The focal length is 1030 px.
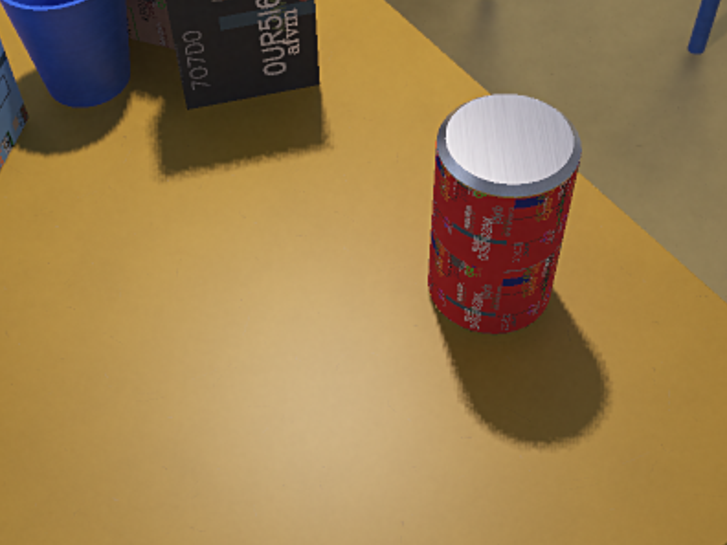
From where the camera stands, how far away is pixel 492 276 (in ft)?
1.733

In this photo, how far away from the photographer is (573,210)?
626 millimetres

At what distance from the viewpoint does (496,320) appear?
0.559 m

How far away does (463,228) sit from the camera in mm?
508

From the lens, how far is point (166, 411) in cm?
54.7

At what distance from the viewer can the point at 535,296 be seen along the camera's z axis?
552 mm

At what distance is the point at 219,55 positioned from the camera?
64.9 cm
